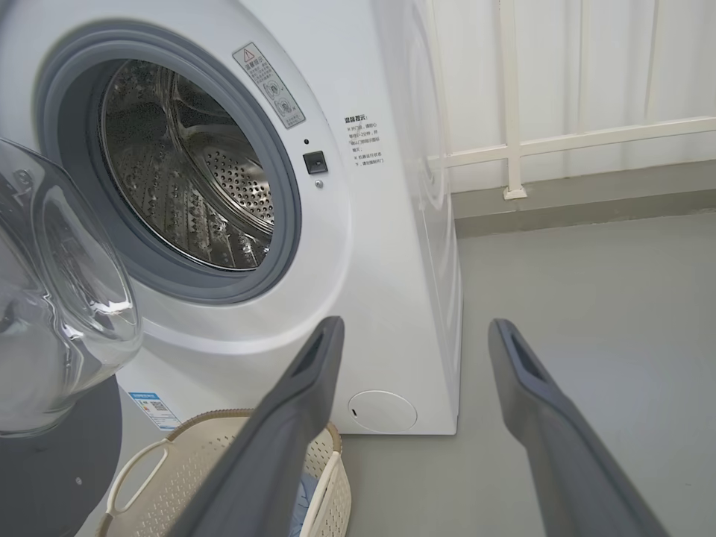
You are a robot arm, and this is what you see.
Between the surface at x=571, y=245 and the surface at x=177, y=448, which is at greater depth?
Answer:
the surface at x=571, y=245
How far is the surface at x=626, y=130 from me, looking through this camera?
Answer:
92.6 centimetres
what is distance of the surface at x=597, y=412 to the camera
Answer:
52.5 centimetres
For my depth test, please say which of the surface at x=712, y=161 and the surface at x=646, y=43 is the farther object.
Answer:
the surface at x=712, y=161
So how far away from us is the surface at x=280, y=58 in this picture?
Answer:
33.5 centimetres
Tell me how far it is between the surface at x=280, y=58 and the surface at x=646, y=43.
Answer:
100.7 centimetres
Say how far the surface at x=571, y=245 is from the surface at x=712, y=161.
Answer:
53.7 centimetres
